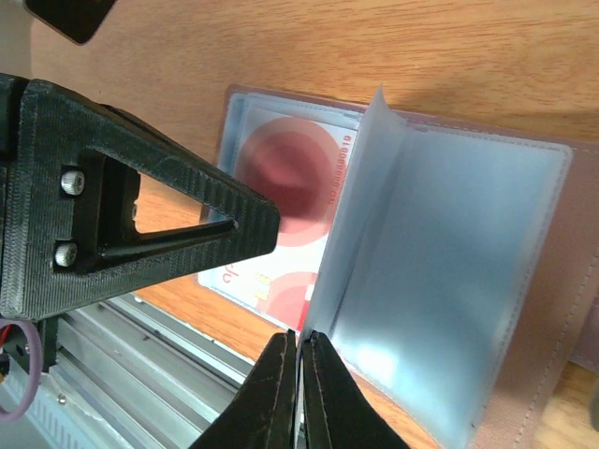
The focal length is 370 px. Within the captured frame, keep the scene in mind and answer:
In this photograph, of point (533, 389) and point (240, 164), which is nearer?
point (533, 389)

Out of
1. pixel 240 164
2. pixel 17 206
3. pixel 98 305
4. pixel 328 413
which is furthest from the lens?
pixel 98 305

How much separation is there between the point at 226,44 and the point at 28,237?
0.132m

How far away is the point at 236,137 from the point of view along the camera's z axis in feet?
0.546

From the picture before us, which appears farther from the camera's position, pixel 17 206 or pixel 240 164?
pixel 240 164

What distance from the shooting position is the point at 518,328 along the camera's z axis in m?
0.113

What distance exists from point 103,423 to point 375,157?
0.273m

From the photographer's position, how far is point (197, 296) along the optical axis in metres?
0.204

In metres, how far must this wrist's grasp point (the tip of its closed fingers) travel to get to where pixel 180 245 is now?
0.052

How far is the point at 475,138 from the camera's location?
0.116 meters

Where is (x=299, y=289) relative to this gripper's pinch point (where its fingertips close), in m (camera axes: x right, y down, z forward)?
(0.000, -0.005, 0.060)

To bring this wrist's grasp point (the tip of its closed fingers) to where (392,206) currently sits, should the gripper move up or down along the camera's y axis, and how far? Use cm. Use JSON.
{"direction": "up", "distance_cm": 3.9}

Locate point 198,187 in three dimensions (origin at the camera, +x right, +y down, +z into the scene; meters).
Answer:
(-0.030, -0.011, 0.113)

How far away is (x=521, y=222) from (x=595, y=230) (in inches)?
0.78

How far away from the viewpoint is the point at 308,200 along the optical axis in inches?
5.87

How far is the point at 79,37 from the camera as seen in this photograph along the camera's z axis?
0.411 ft

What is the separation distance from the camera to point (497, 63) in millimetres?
117

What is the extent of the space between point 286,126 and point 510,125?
81 millimetres

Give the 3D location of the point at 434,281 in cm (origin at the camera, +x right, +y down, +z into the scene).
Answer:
(4.5, 1.9, 11.9)

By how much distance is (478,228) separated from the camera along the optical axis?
4.46 inches

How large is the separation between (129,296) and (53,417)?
137 mm

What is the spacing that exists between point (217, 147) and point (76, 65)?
16.4 cm

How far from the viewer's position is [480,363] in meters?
0.114

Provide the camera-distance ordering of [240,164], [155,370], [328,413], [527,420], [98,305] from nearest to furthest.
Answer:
[328,413] < [527,420] < [240,164] < [155,370] < [98,305]

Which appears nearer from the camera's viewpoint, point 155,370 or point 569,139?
point 569,139

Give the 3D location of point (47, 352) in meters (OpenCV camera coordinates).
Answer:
(-0.204, 0.106, 0.297)

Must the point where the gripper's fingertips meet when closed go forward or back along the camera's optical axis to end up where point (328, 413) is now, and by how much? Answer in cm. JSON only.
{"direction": "back", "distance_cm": 3.4}
